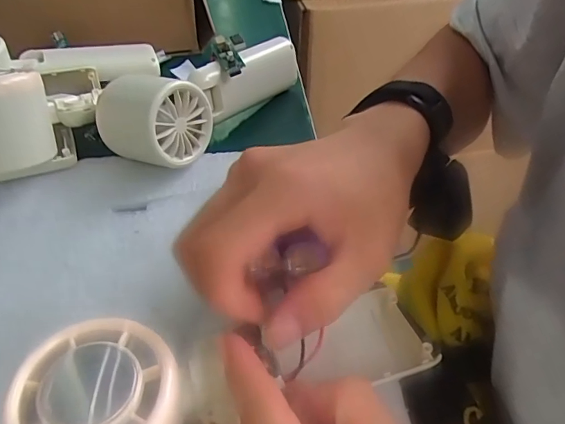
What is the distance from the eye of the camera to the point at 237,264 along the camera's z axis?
0.550 ft

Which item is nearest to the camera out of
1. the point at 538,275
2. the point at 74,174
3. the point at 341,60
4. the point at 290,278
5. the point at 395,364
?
the point at 290,278

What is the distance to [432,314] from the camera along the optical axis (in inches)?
12.77

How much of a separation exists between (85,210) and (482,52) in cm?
29.2

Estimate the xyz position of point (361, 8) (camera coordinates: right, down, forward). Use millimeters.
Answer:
(122, -316, 725)

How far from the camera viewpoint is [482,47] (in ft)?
1.100

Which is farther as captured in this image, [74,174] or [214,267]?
[74,174]

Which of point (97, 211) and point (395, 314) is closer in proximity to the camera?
point (395, 314)

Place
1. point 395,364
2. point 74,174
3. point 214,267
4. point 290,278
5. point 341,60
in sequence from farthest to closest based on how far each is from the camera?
point 341,60
point 74,174
point 395,364
point 290,278
point 214,267

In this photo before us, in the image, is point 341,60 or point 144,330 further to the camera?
point 341,60

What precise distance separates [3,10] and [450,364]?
43.7cm

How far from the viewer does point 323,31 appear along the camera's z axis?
746 millimetres

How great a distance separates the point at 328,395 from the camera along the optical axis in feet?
0.533

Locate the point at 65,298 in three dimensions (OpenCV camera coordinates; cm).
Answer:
(-11.2, 4.5, 23.6)

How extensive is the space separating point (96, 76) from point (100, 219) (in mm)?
132

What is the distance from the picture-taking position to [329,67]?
82.0cm

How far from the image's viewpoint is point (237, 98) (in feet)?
1.099

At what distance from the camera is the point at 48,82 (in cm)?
33.7

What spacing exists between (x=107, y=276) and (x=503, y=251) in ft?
0.792

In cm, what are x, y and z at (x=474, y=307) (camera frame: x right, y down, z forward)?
(13.9, 6.9, 33.8)

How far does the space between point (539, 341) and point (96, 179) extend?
0.285 m

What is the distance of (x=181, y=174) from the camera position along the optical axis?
11.69 inches

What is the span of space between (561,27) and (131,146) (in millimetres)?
269
